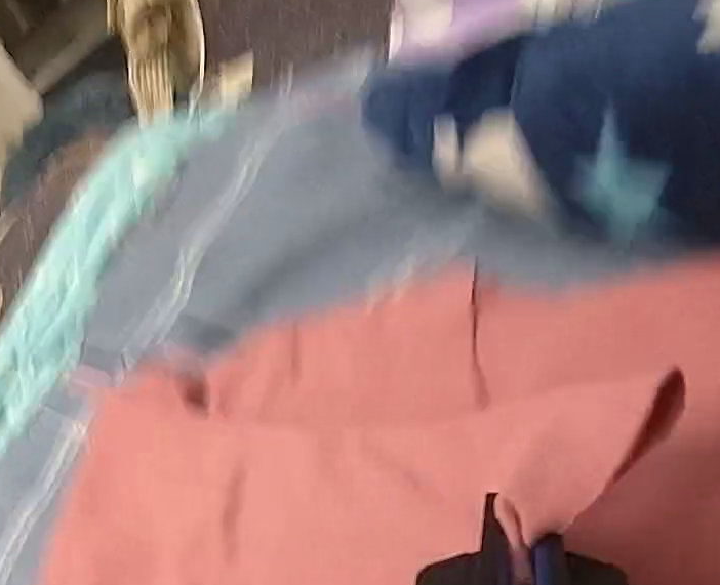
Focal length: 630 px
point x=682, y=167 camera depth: 19.4 centimetres
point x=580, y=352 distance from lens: 20.4 centimetres
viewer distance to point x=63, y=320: 59.3 centimetres
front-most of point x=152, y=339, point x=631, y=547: point x=631, y=547
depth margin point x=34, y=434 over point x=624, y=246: 24.6 centimetres
